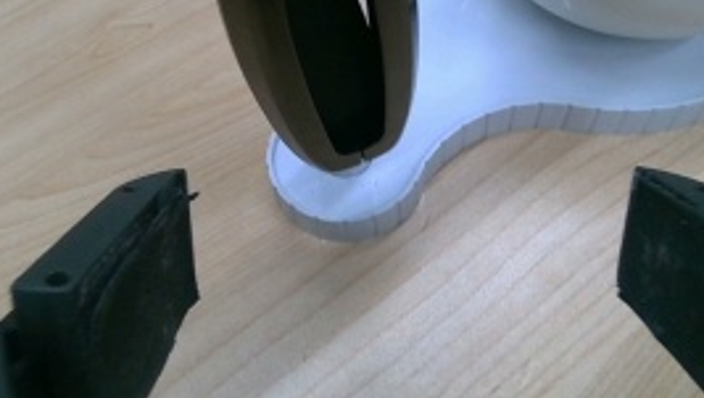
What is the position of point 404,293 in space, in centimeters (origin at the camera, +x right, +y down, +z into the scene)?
(1.8, 3.2, 19.6)

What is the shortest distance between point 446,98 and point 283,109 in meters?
0.10

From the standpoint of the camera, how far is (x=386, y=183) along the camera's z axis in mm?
202

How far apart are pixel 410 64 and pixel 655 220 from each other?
6.7 cm

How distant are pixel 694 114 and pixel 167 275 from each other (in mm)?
204

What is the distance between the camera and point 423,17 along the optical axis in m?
0.24

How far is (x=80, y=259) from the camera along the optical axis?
0.233 ft

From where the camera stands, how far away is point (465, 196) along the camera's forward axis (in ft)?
0.69

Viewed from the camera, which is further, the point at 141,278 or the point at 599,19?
the point at 599,19

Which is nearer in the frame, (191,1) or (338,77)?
(338,77)

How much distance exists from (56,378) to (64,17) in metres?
0.25

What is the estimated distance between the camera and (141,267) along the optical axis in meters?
0.08

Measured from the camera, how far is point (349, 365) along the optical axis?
187mm

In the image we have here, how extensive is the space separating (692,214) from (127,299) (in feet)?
0.27

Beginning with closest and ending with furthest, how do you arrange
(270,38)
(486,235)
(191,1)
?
(270,38) → (486,235) → (191,1)

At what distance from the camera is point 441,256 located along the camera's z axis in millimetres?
202

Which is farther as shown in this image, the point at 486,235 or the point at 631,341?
the point at 486,235

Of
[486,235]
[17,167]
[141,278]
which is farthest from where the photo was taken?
[17,167]

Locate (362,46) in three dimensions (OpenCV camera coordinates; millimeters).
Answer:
(2, -36, 134)

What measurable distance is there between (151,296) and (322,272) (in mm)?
120

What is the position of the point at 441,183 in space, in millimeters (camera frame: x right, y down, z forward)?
(33, -6, 215)

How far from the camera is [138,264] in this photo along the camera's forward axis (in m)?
0.08

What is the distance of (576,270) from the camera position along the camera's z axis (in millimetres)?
195
